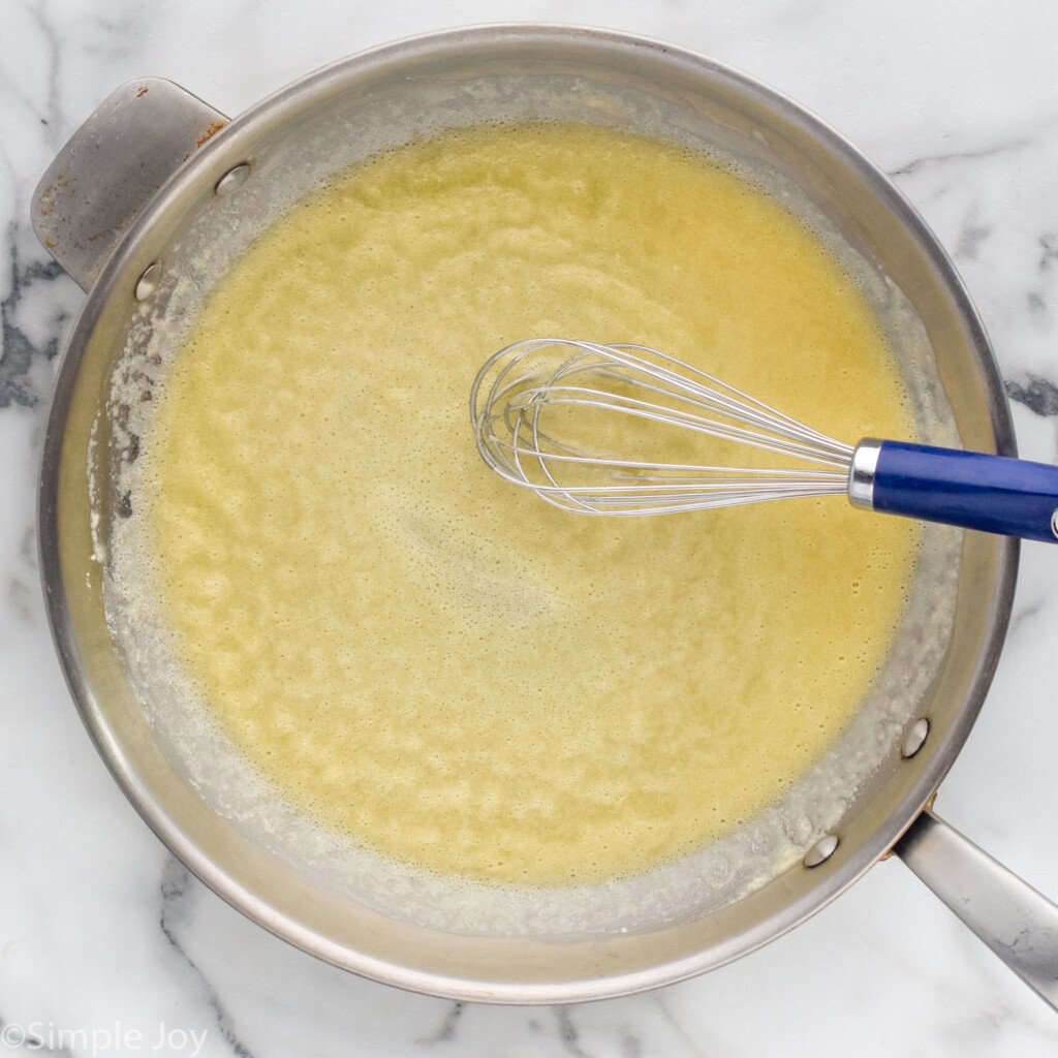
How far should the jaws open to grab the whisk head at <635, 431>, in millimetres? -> From the image, the width of the whisk head at <635, 431> is estimated at 57 mm.
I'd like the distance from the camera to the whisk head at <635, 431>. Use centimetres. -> The whisk head at <635, 431> has a depth from the camera of 55.9 cm.
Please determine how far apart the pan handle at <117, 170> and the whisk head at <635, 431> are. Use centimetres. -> Straight-line distance, the pan handle at <117, 170> to the whisk head at <635, 431>: 19.3 cm.
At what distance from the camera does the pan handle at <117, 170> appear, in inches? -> From the lens, the pan handle at <117, 170> is about 20.6 in away.
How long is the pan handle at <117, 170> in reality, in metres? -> The maximum extent of the pan handle at <117, 170> is roughly 0.068 m.
